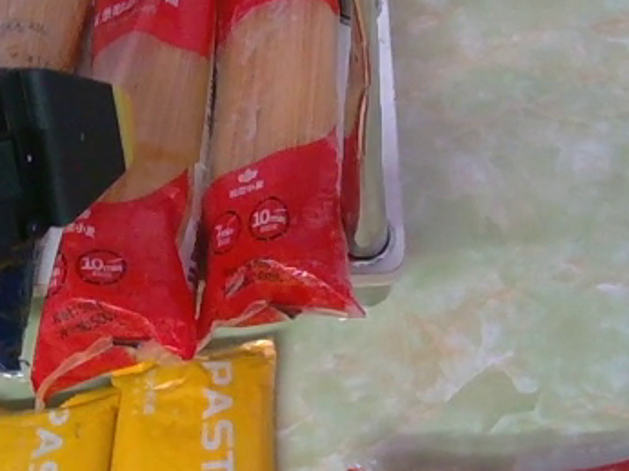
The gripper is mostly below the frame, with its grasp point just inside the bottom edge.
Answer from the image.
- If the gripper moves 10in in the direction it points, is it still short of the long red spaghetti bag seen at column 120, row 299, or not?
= no
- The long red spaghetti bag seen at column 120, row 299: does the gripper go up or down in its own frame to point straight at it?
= down
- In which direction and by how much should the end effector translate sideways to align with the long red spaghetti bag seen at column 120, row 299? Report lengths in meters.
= 0.086 to the left
